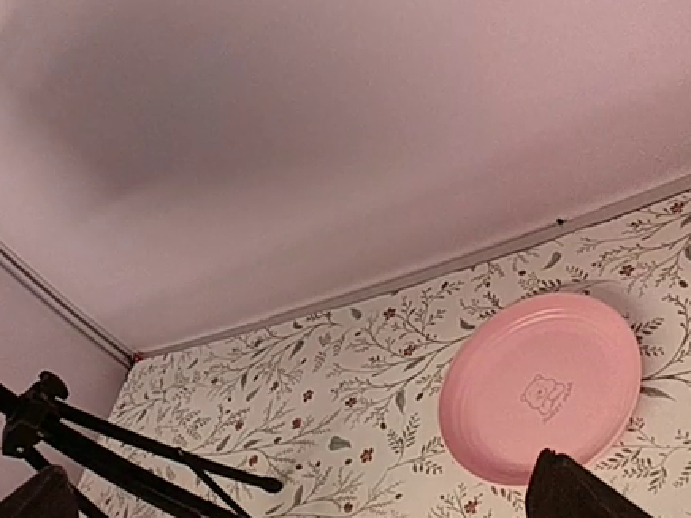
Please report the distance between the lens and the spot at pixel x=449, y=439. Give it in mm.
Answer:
483 millimeters
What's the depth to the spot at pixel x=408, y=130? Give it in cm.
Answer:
56.6 centimeters
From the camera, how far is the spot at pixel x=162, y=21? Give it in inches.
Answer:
20.1 inches
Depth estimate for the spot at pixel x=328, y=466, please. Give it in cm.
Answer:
57.2 centimeters
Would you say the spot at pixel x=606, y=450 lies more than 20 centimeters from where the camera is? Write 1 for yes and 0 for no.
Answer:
1
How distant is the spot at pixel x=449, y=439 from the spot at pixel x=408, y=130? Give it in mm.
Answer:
318 millimeters
